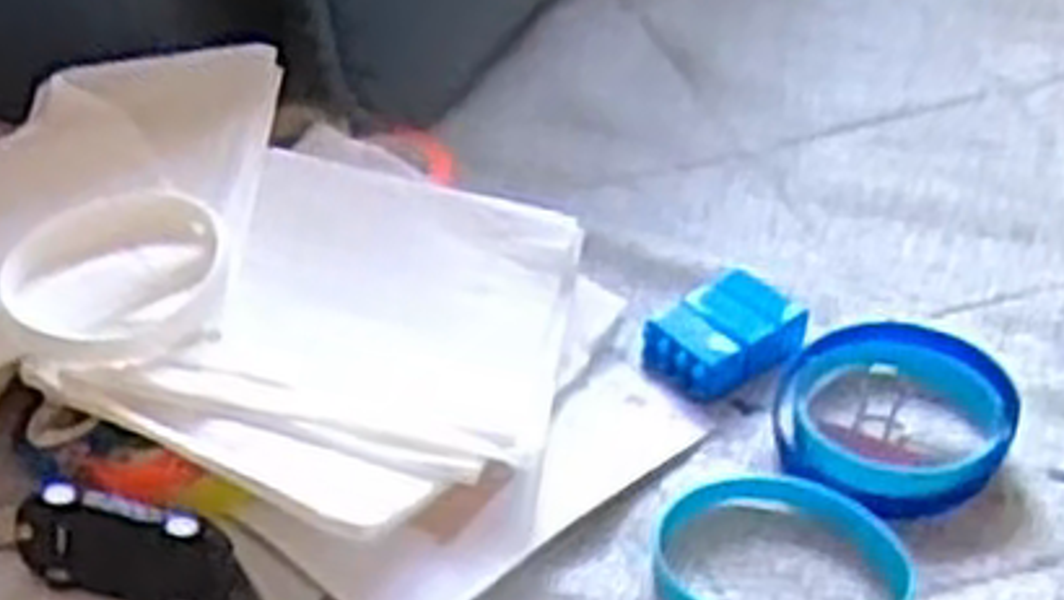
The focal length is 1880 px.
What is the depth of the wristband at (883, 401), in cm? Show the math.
Endpoints: (771, 416), (1020, 416)
True size ≈ 7.5 cm
Apparent size = 1020 - 771 = 249 px
Depth = focal length * true size / apparent size = 1880 * 7.5 / 249 = 56.6 cm
